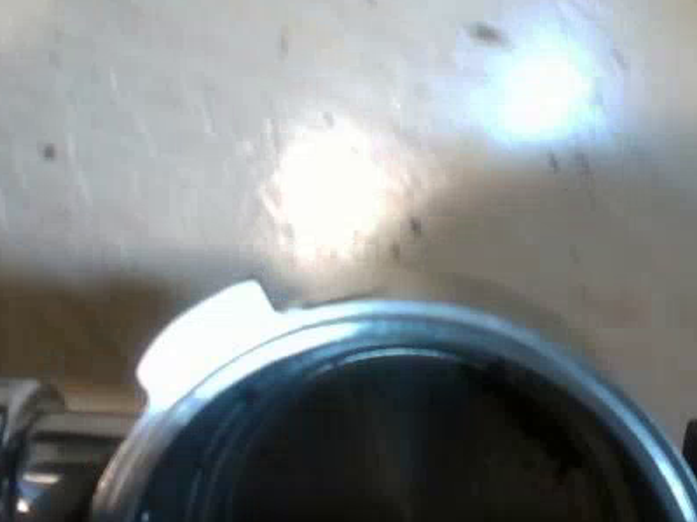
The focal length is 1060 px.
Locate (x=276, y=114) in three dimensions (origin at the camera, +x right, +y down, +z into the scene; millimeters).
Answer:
(-10, -20, 150)

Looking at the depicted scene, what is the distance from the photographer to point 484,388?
0.427ft

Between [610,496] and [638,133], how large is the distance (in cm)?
4.6

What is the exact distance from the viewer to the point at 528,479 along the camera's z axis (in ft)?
0.430

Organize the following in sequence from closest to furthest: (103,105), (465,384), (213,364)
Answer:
(213,364)
(465,384)
(103,105)

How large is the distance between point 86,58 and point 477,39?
0.057 metres

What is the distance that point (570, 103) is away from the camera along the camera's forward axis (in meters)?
0.137

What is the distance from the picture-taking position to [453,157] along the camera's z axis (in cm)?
14.4

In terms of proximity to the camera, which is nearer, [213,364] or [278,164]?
[213,364]

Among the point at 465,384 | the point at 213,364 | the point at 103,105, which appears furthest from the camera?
the point at 103,105

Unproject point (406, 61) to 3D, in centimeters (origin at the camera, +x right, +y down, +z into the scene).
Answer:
(0.8, -2.6, 14.2)

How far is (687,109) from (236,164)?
0.203ft

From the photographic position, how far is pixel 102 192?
6.39 inches

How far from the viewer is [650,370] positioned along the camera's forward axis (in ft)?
0.469

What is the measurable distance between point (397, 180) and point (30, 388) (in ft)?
0.182

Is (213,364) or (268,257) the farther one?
(268,257)

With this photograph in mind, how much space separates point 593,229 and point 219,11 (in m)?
0.059

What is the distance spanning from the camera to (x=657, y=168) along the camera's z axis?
136mm

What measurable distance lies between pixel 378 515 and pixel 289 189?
48 millimetres

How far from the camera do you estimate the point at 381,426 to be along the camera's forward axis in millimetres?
133

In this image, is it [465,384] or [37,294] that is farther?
[37,294]

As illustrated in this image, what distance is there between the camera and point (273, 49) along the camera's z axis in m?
0.148

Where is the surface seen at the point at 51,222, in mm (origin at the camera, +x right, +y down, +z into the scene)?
(-45, -6, 166)
